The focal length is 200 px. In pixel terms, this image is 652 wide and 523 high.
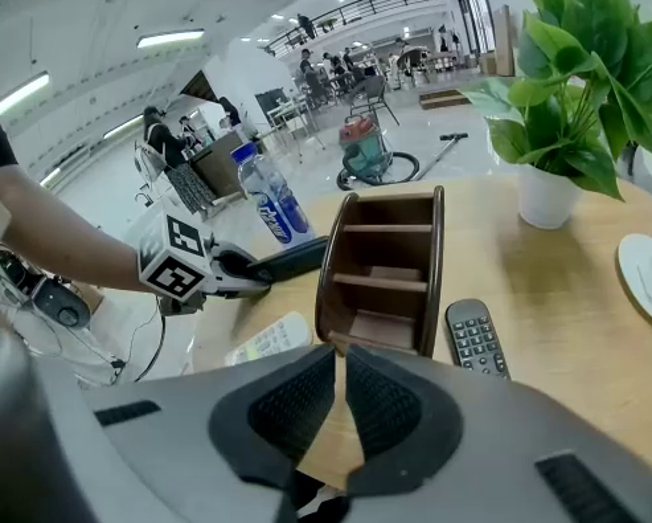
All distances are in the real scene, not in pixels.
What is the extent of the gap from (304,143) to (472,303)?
3706 mm

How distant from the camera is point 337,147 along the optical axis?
2.280m

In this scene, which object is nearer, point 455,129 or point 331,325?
point 331,325

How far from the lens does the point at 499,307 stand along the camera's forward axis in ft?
0.580

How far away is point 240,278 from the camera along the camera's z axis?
301 mm

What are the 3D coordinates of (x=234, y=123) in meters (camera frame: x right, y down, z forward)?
(-2.180, -3.156, 3.854)

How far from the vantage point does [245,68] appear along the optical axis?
10.306 ft

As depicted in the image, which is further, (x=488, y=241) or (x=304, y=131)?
(x=304, y=131)

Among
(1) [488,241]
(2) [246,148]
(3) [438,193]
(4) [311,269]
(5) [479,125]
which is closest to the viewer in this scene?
(3) [438,193]

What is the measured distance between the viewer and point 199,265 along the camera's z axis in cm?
21.8

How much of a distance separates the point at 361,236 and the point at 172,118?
23.171 feet

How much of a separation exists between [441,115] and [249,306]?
9.412ft

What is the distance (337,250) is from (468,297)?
164mm

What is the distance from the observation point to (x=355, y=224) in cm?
20.9

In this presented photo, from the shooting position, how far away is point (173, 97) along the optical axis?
12.071 ft

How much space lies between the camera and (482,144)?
1.165m

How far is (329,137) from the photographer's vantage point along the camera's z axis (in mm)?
2829

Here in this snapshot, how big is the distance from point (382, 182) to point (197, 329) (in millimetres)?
1303

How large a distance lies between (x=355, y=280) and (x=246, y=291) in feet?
0.669

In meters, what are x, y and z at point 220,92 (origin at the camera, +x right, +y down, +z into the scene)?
(-2.506, -3.811, 3.407)

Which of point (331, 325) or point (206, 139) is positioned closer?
point (331, 325)

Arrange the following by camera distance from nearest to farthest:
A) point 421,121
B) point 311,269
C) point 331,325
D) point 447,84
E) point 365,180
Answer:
point 331,325 < point 311,269 < point 365,180 < point 421,121 < point 447,84

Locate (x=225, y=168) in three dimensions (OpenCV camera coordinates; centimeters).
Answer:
(-113.1, -100.8, 197.1)
